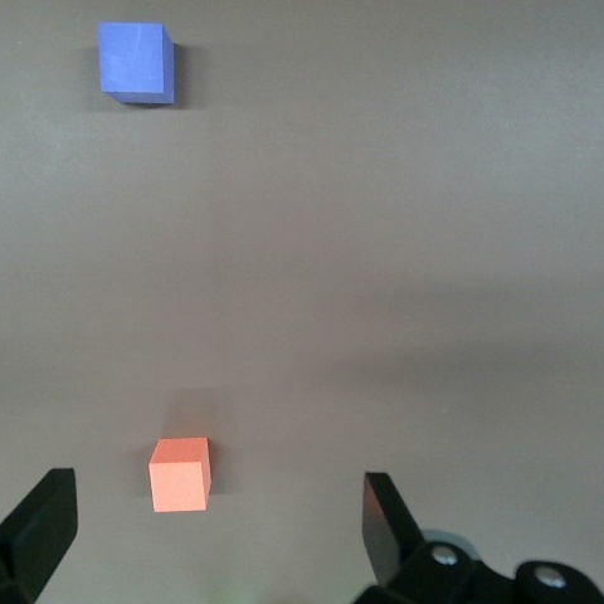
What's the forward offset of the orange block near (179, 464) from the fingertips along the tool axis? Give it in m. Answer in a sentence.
Looking down the gripper's axis, the fingertips are behind the orange block near (179, 464) by 0.371 metres.
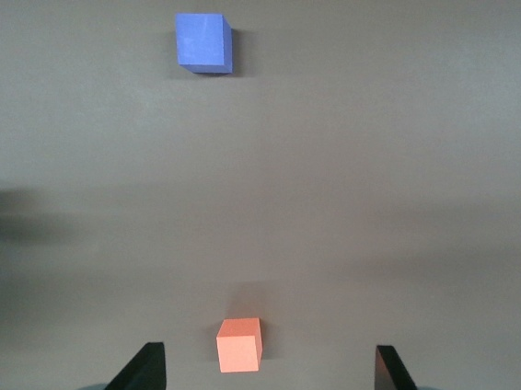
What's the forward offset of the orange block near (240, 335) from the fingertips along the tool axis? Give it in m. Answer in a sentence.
Looking down the gripper's axis, the fingertips are behind the orange block near (240, 335) by 0.374 metres.
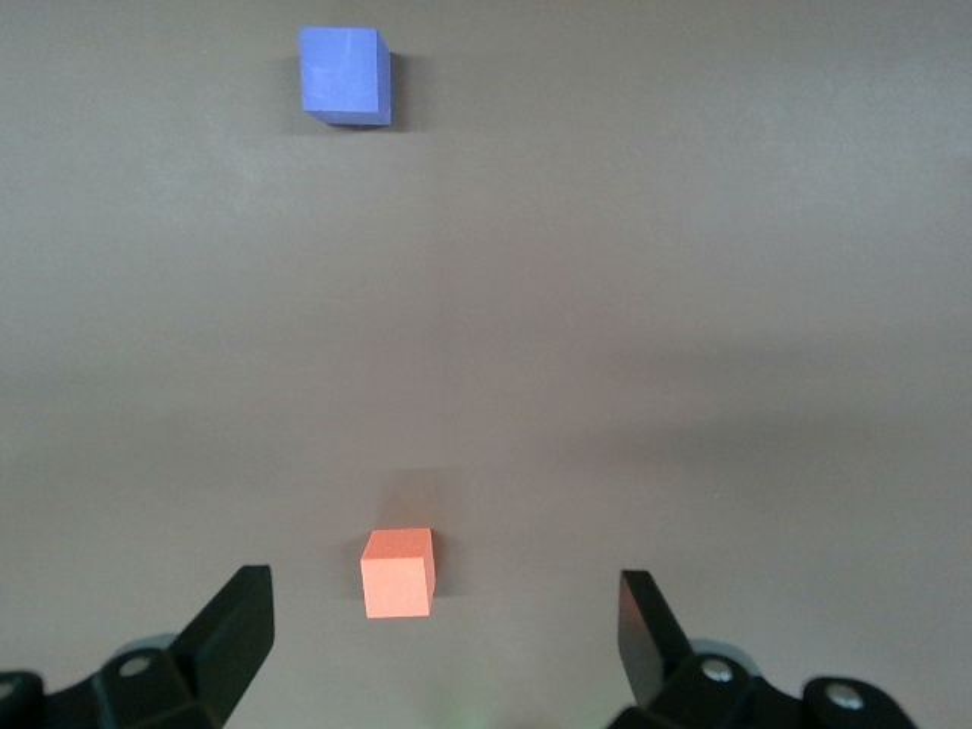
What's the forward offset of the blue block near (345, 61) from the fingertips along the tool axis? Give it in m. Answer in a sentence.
Looking down the gripper's axis, the fingertips are behind the blue block near (345, 61) by 0.322 metres.
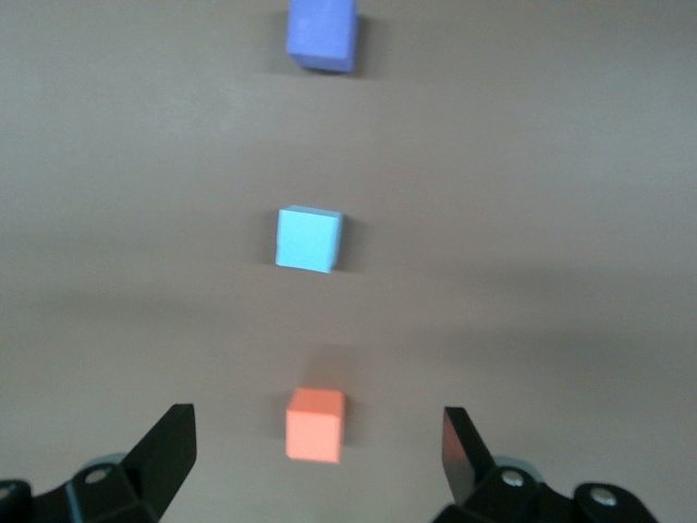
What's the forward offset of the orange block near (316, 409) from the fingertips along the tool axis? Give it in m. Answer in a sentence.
Looking down the gripper's axis, the fingertips are behind the orange block near (316, 409) by 0.333 metres.
